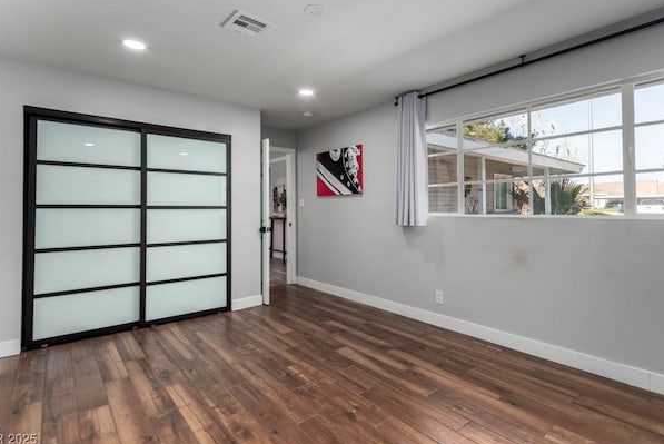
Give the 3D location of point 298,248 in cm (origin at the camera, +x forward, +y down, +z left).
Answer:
(579, 46, 58)

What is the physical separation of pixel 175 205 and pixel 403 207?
8.74ft

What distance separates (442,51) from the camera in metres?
2.84

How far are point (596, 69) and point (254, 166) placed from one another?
368 centimetres

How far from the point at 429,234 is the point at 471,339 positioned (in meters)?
1.15

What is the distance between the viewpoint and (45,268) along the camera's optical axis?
3.11 meters

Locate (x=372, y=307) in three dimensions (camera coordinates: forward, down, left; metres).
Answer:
(4.39, 1.12, -0.53)

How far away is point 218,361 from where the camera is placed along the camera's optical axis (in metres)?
2.82

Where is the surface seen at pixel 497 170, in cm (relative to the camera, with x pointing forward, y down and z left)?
(324, -50, -162)

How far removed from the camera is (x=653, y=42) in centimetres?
231

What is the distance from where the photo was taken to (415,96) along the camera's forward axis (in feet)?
12.2

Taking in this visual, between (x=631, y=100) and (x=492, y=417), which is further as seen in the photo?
(x=631, y=100)

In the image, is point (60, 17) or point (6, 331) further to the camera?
point (6, 331)

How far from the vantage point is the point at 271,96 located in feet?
13.0

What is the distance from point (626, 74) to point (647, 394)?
89.7 inches

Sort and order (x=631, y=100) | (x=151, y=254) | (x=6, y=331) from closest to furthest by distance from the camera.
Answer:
(x=631, y=100) → (x=6, y=331) → (x=151, y=254)

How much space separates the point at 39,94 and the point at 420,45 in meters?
3.50

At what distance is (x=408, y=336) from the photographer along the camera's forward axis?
337 cm

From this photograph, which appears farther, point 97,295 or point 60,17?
point 97,295

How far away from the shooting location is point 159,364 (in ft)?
9.07

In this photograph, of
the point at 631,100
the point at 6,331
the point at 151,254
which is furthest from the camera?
the point at 151,254

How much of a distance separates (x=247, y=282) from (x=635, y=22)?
4.49 m

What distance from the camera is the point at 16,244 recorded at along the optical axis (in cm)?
296
